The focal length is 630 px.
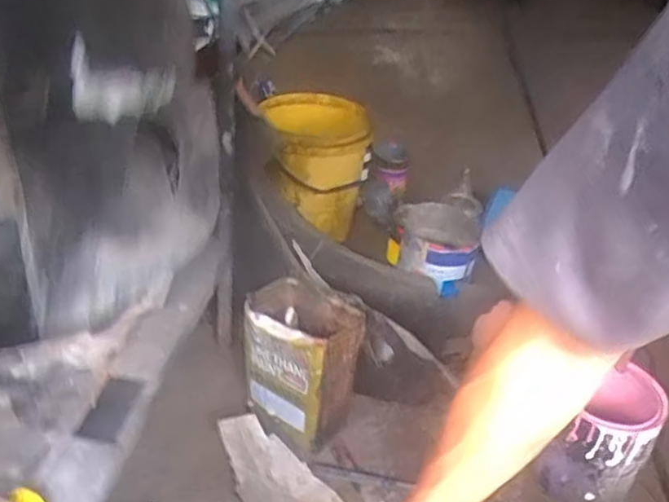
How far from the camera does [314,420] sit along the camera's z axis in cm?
100.0

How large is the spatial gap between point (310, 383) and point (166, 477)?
0.252 metres

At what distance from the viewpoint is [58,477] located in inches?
26.84

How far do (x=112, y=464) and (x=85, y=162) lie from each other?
45.7 cm

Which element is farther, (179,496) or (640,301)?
(179,496)

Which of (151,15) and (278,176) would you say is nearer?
(151,15)

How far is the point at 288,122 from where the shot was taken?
57.20 inches

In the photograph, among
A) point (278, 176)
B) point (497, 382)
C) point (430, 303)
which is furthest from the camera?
point (278, 176)

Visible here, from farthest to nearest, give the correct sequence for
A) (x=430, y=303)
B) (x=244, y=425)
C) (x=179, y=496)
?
(x=430, y=303) → (x=244, y=425) → (x=179, y=496)

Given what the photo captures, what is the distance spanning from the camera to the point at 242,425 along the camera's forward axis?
1.021 meters

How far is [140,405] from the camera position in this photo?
0.805m

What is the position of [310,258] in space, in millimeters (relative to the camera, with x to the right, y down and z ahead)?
(-53, 17, 1374)

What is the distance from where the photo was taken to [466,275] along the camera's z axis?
1273 millimetres

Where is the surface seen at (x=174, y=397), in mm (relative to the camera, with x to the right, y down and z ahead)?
(-273, 250, 1087)

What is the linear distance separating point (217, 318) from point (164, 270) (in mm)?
687

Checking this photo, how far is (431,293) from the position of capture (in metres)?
1.262

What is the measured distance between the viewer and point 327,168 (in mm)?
1412

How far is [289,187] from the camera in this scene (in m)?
1.402

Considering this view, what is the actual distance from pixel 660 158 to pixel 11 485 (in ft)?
2.193

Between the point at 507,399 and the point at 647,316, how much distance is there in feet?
0.534

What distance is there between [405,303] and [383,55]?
1.716 meters

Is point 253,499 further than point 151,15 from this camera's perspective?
Yes

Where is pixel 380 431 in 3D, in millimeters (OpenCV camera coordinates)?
(78, 309, 1093)
